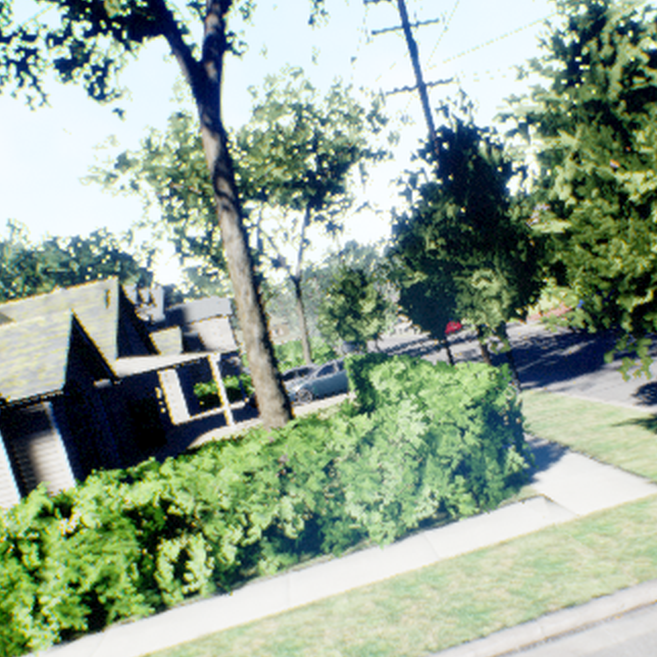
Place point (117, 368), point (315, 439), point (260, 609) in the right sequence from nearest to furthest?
point (260, 609) < point (315, 439) < point (117, 368)

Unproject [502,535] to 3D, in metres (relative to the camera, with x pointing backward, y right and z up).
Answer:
(-7.30, 2.06, -2.45)

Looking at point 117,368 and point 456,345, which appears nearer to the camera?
point 117,368

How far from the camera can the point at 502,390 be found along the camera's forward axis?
917 cm

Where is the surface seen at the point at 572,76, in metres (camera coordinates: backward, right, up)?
(-8.84, 3.33, 3.38)

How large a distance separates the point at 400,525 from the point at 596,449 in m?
3.58

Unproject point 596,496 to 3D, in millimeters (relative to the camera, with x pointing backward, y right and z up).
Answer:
(-7648, 3358, -2110)

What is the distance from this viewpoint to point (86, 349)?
2098 cm

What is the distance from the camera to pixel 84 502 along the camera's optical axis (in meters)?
8.09

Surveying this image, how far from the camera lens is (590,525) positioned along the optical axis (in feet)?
22.4

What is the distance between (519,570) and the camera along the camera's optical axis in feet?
20.4

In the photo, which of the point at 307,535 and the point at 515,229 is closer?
the point at 307,535

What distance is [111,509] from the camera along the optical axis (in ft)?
26.8

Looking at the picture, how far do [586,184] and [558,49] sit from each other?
78.0 inches

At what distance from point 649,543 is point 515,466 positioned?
2.75m

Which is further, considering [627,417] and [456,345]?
[456,345]

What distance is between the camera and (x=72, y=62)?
15.1 meters

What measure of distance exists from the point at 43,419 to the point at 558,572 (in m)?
15.1

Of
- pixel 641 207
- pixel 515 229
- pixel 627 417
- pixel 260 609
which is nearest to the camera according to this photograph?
pixel 260 609

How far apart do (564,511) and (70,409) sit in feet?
58.4

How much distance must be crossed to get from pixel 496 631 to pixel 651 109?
22.4 ft

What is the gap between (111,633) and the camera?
786cm

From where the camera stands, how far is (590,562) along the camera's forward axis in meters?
5.94
